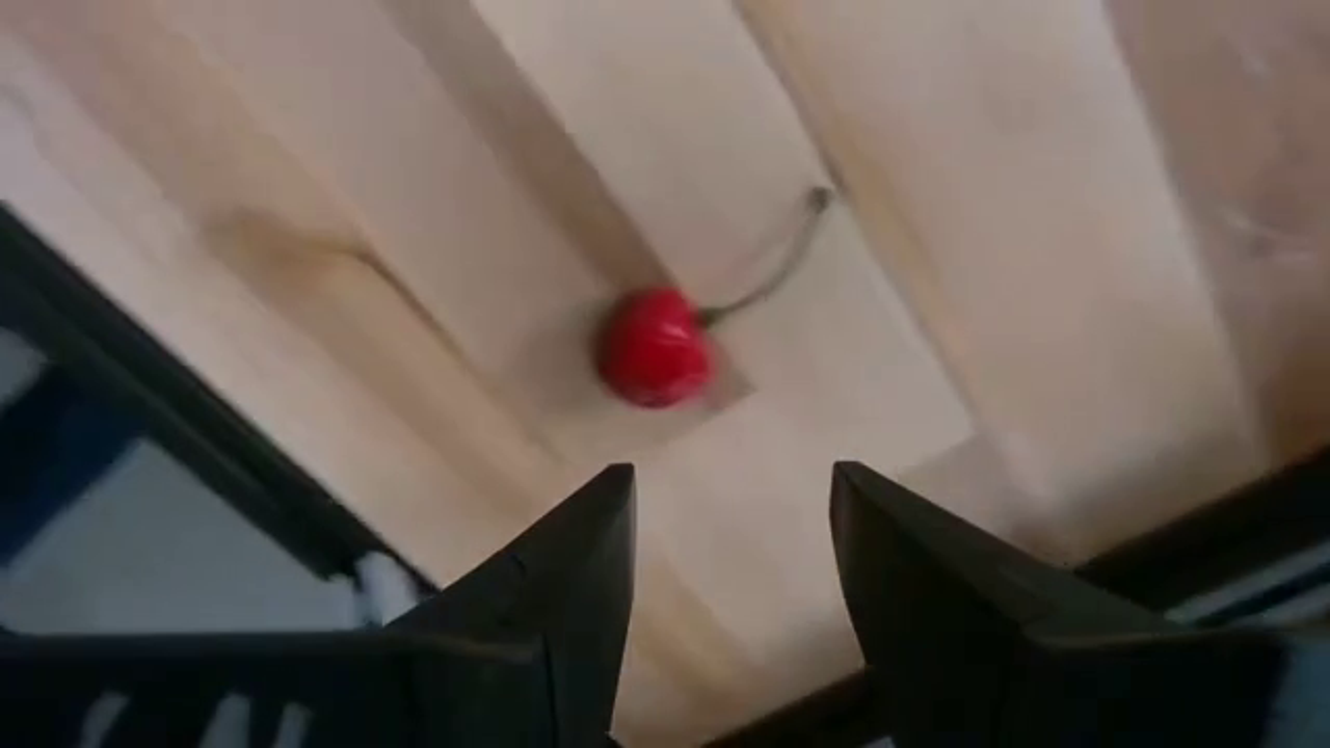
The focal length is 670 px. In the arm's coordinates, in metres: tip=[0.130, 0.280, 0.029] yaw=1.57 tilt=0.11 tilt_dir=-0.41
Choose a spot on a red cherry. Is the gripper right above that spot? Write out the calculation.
Red cherry: at (659, 345)
Going straight down, the gripper lands at: (733, 382)
Error right in the picture ≈ -0.014 m
Error up in the picture ≈ 0.016 m
Picture right, in the arm's axes = (cos(yaw), sin(yaw)) = (cos(1.57), sin(1.57)) = (0.001, 1.000)
Picture up, in the arm's axes = (-sin(yaw), cos(yaw)) = (-1.000, 0.001)
Move = error right × picture right + error up × picture up = -0.014 × (0.001, 1.000) + 0.016 × (-1.000, 0.001) = (-0.016, -0.014) m
New position = tip + move = (0.130, 0.280) + (-0.016, -0.014) = (0.114, 0.266) m
Length of the move = √((-0.016)² + (-0.014)²) = 0.021 m
Lined up (within 0.02 m)? 0.021 ≥ 0.02, so no
